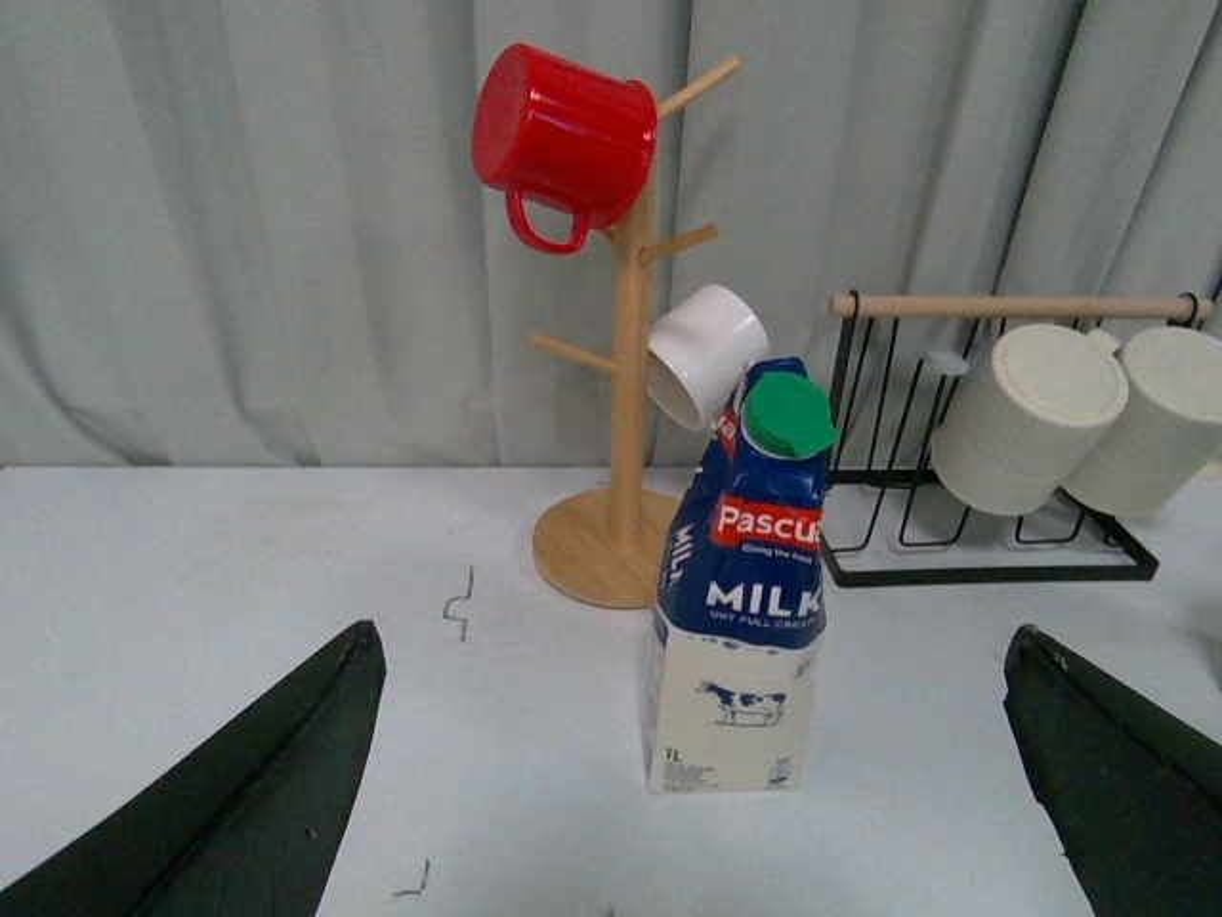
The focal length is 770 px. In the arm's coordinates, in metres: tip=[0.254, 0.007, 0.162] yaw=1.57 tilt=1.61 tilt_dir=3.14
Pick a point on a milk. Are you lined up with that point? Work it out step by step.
Milk: at (745, 574)
Going straight down, the gripper lands: below the picture
Error right in the picture ~ 0.045 m
Error up in the picture ~ 0.154 m
Picture right, in the arm's axes = (cos(yaw), sin(yaw)) = (cos(1.57), sin(1.57)) = (0.001, 1.000)
Picture up, in the arm's axes = (-sin(yaw), cos(yaw)) = (-1.000, 0.001)
Move = error right * picture right + error up * picture up = 0.045 * (0.001, 1.000) + 0.154 * (-1.000, 0.001) = (-0.154, 0.045) m
Goal = tip + move = (0.254, 0.007) + (-0.154, 0.045) = (0.100, 0.052) m
Distance to move = sqrt((-0.154)**2 + 0.045**2) = 0.160 m
Lined up (within 0.02 m)? 0.160 >= 0.02, so no
